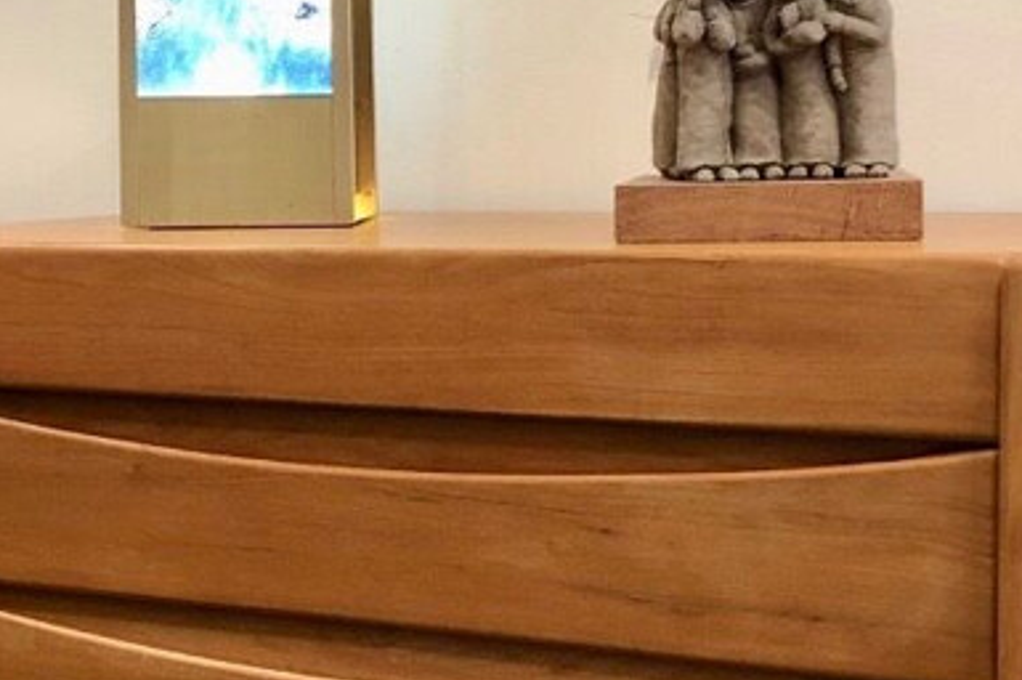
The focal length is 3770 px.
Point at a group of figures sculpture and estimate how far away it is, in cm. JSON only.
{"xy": [776, 67], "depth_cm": 282.6}
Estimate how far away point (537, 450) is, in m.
2.78
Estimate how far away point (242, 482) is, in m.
2.93
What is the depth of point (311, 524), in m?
2.89
